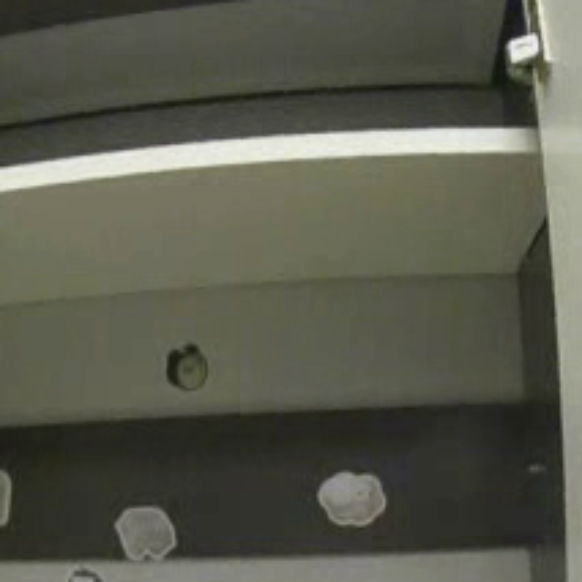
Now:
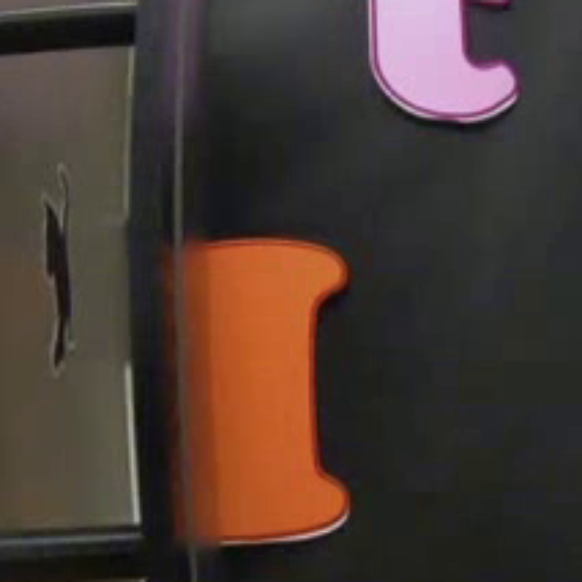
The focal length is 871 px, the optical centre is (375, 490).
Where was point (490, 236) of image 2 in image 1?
out of view
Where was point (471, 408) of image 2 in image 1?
out of view
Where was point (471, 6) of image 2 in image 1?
out of view
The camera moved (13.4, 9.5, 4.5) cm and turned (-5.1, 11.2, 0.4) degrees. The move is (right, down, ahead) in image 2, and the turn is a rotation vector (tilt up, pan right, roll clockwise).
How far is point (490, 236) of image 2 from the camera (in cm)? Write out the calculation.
In image 1: out of view, so can't triangulate
Depth ~ 86.8 cm
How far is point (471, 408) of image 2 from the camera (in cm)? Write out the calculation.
In image 1: out of view, so can't triangulate
Depth ~ 87.4 cm
